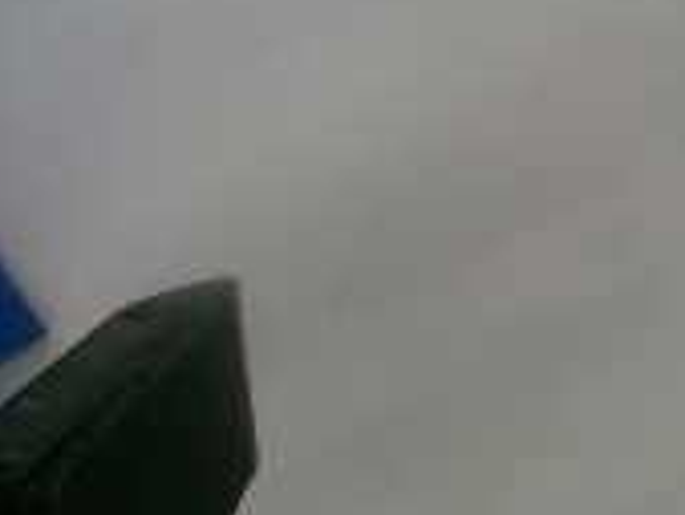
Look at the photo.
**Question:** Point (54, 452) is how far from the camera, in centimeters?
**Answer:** Roughly 7.1 cm.

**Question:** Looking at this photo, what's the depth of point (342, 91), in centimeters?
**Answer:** Maybe 21.0 cm.

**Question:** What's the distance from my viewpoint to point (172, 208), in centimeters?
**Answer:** Somewhere near 22.0 cm.

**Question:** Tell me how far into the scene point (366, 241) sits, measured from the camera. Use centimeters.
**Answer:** Point (366, 241) sits about 21.4 cm away.

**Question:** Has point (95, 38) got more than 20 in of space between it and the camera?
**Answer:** No.

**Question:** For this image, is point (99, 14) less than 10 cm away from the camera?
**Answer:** No.

